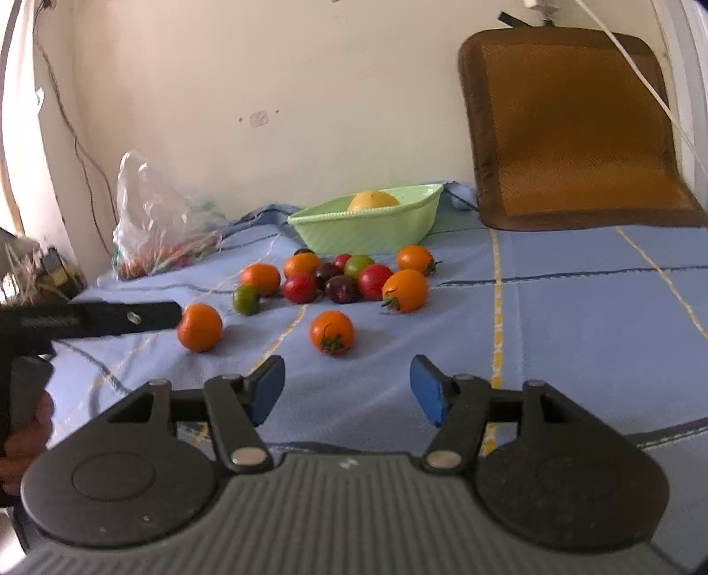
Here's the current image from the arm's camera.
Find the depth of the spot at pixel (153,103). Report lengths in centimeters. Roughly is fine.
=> About 54 cm.
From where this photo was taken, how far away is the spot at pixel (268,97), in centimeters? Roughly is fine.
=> About 49 cm.
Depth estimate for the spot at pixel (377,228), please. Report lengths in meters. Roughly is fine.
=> About 0.34 m.
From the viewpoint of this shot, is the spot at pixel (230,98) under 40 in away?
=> Yes.
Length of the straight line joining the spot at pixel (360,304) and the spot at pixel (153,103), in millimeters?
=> About 647 mm.
